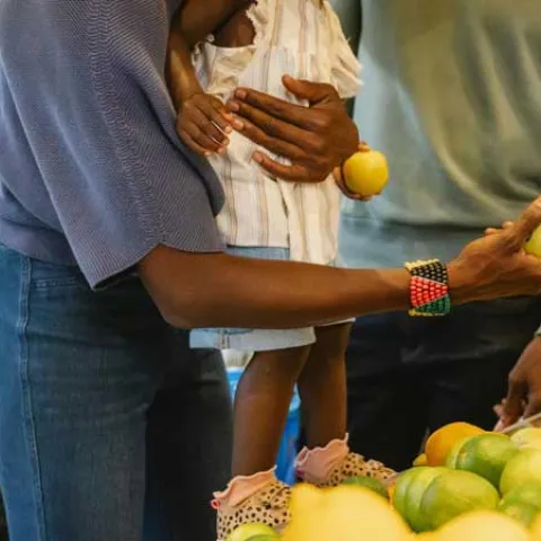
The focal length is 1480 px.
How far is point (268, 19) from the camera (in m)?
1.86
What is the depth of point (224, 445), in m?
2.08
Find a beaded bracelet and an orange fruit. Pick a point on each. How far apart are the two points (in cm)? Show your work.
Beaded bracelet: pixel (428, 289), depth ~ 175.3 cm
Orange fruit: pixel (448, 441), depth ~ 180.8 cm
Difference across the image ~ 18.9 cm
Depth difference = 180.8 - 175.3 = 5.5 cm
Total distance = sqrt(difference across the image**2 + depth difference**2) = sqrt(18.9**2 + 5.5**2) = 19.7 cm
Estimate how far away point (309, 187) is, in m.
1.89
